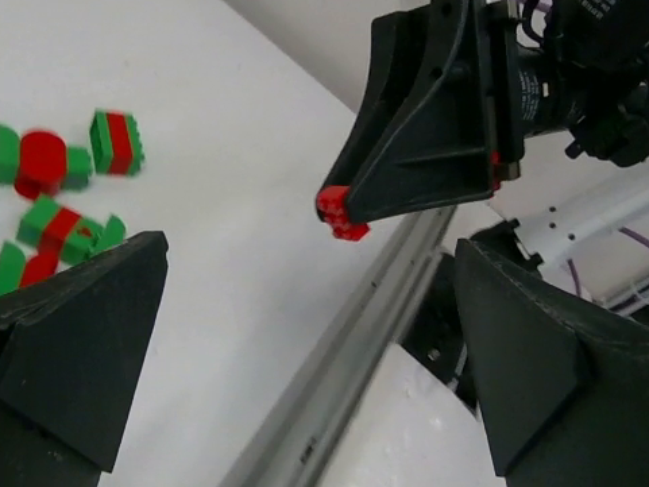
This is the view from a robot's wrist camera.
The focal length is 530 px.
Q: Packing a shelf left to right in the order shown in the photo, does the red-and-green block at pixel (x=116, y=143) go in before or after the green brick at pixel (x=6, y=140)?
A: After.
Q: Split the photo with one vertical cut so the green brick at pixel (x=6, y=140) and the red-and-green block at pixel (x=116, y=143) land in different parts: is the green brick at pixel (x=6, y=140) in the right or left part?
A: Left.
